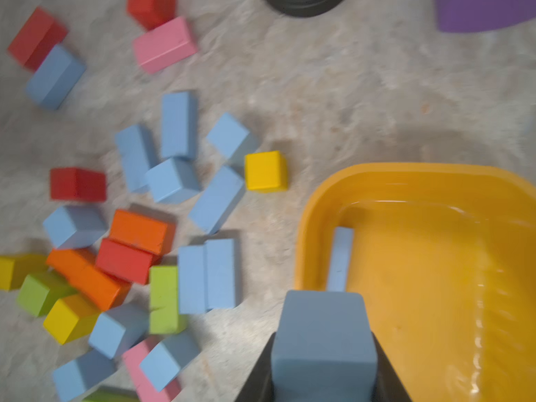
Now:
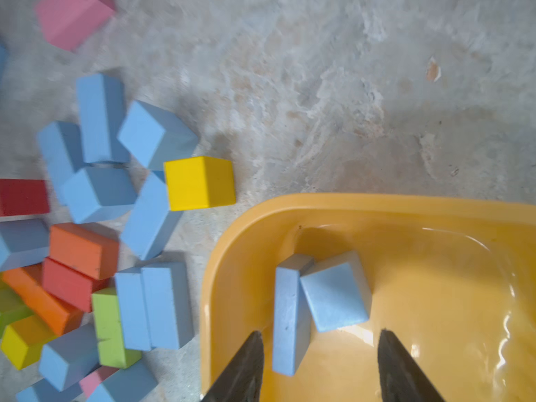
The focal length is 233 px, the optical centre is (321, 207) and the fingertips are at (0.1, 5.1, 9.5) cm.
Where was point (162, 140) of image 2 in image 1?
[245, 139]
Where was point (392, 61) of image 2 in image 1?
[400, 101]
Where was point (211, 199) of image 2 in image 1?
[281, 182]
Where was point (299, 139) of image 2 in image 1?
[338, 145]
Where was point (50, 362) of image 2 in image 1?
[104, 330]
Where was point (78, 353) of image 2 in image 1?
[132, 321]
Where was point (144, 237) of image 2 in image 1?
[210, 216]
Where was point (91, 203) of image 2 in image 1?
[173, 185]
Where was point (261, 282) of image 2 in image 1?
[319, 240]
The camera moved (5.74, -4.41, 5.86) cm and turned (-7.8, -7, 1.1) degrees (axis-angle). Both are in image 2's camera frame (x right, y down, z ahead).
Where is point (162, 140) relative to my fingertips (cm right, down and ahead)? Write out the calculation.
Match in image 1: (245, 139)
Lens distortion: small
Corrected for the turn = (245, 139) rotated by (7.8, 7, -1.1) degrees = (271, 107)
Parallax in x = 271 − 162 = 109 px
Pixels from centre = 271 − 321 = -50 px
Depth = (focal length × move right − pixels from centre × move ahead) ÷ parallax = (233 × 5.74 − (-50) × 5.86) ÷ 109 = (1337.42 − (-293)) ÷ 109 = 1630.42 ÷ 109 = 15.0 cm
Right of the camera ≈ -10.2 cm
Down from the camera ≈ -4.0 cm
Offset = (right, down, depth) − fingertips = (-10.2, -4.0, 15.0) − (0.1, 5.1, 9.5) = (-10.3, -9.1, 5.5) cm
If I closed now, would that point be between the fingertips? no
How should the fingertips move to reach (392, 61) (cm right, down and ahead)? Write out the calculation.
Match in image 1: (400, 101)
Lens distortion: small
Corrected for the turn = (400, 101) rotated by (7.8, 7, -1.1) degrees = (439, 51)
Parallax in x = 439 − 392 = 47 px
Pixels from centre = 439 − 321 = 118 px
Depth = (focal length × move right − pixels from centre × move ahead) ÷ parallax = (233 × 5.74 − 118 × 5.86) ÷ 47 = (1337.42 − 691.48) ÷ 47 = 645.94 ÷ 47 = 13.7 cm
Right of the camera ≈ 4.2 cm
Down from the camera ≈ -8.0 cm
Offset = (right, down, depth) − fingertips = (4.2, -8.0, 13.7) − (0.1, 5.1, 9.5) = (4.1, -13.1, 4.2) cm
If I closed now, would that point be between the fingertips? no
